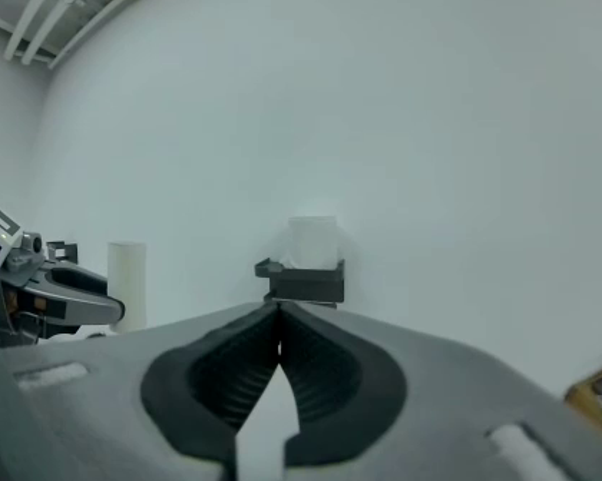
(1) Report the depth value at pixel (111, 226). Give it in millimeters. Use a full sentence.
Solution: Pixel (111, 226) lies at roughly 630mm from the camera.
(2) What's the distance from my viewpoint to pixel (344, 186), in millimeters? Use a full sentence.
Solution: Pixel (344, 186) appears at a camera distance of 459mm.
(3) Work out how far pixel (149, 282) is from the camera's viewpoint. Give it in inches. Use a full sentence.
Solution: The estimated depth of pixel (149, 282) from the camera is 23.9in.
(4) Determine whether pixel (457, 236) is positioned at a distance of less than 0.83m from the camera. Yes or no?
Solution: yes
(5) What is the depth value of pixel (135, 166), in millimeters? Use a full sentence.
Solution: Measured from the camera, pixel (135, 166) is 584mm away.
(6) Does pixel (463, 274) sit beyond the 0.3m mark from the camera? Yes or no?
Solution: yes
